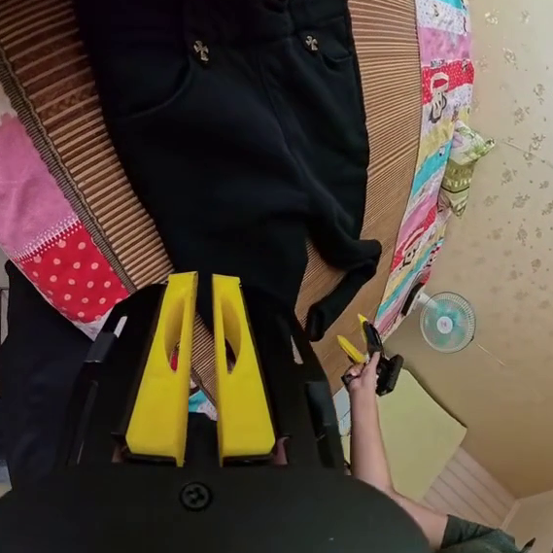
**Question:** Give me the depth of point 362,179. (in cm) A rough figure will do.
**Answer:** 50 cm

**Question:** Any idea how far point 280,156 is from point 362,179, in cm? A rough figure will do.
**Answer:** 27 cm

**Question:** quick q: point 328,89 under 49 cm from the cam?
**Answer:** yes

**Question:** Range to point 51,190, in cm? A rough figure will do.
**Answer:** 17 cm

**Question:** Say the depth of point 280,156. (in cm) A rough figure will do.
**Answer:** 28 cm

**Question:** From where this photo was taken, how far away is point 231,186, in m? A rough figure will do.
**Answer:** 0.27 m

